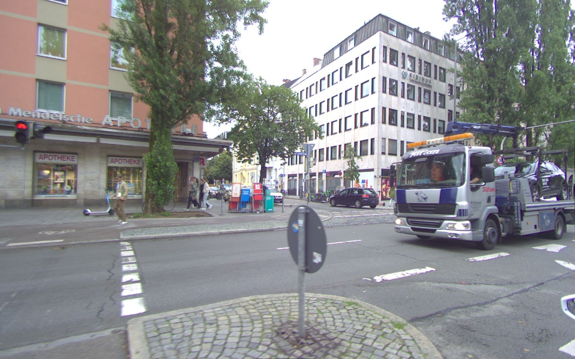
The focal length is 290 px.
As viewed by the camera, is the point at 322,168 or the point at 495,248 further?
the point at 322,168

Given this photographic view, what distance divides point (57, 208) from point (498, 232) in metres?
18.3

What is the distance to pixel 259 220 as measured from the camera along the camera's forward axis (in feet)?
40.2

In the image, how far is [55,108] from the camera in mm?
16056

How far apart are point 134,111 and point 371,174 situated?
2417 cm

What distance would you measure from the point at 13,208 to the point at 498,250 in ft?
64.1

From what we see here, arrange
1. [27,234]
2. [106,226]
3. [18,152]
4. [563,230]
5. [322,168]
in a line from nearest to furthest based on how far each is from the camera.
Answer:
[27,234], [106,226], [563,230], [18,152], [322,168]

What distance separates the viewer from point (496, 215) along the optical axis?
319 inches

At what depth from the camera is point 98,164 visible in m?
17.0

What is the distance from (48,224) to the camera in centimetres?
1009

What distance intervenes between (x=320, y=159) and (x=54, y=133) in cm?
3208

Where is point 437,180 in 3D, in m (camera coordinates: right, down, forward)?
(4.03, -0.02, 8.05)

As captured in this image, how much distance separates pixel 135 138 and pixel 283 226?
1086cm

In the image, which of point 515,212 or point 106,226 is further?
point 106,226

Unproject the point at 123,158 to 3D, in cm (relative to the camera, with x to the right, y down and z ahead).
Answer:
(-1005, -133, 1783)

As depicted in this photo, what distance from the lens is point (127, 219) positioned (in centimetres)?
1152

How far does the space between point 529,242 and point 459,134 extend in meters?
3.50

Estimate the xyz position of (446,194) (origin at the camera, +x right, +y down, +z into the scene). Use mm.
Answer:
(4087, 328, 7702)

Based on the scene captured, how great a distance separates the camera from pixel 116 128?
1583 cm

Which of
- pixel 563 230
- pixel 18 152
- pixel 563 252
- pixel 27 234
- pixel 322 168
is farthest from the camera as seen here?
pixel 322 168

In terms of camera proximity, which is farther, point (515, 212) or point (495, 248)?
point (515, 212)

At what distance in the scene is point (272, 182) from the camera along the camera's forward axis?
58.3 meters

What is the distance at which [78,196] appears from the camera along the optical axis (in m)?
16.5
